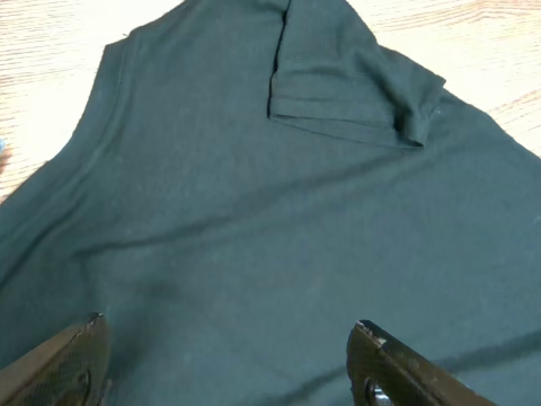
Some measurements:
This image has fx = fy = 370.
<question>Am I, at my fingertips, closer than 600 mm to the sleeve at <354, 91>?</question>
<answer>Yes</answer>
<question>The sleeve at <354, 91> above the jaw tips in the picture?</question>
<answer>Yes</answer>
